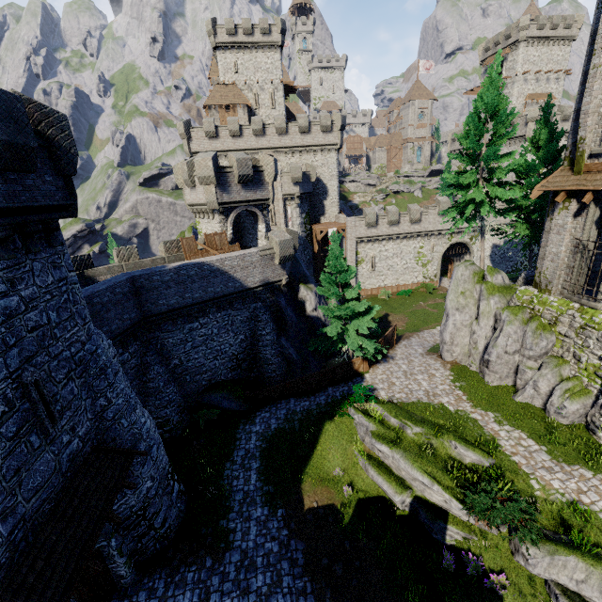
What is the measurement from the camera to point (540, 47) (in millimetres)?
52188

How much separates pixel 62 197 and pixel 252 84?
1939 inches

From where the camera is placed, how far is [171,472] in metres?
14.9

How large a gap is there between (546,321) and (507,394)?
4.65 m

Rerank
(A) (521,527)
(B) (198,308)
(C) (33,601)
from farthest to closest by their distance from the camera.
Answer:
(B) (198,308)
(A) (521,527)
(C) (33,601)

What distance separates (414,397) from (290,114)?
59.5 meters

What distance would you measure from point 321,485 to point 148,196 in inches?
3174

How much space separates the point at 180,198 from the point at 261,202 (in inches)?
2371

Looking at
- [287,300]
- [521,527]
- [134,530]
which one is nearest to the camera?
[521,527]

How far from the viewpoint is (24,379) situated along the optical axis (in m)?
8.01

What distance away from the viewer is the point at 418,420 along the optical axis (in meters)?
15.5

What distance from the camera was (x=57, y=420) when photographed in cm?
896

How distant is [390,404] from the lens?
1691 cm

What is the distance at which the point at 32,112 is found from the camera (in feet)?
29.3

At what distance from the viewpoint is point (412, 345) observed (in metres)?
26.4

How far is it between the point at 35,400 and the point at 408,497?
14.3 metres

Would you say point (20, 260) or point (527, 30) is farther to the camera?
point (527, 30)

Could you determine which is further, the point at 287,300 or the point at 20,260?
the point at 287,300

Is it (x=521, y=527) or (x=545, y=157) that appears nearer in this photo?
(x=521, y=527)

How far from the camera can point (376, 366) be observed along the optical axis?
2269 cm

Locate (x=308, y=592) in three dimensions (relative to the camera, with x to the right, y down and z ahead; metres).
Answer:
(0.27, 10.97, 11.34)

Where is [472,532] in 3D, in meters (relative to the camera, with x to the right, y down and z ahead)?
(6.42, 8.67, 11.26)

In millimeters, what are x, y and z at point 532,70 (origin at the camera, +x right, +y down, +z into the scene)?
(41019, -40853, 53250)
